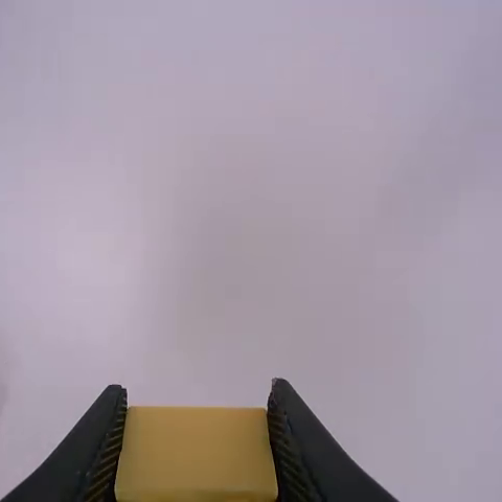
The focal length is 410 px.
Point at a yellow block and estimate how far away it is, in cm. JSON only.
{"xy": [183, 454], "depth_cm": 8.2}
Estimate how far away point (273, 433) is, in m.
0.083
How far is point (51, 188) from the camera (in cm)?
24.8
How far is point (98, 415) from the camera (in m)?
0.076
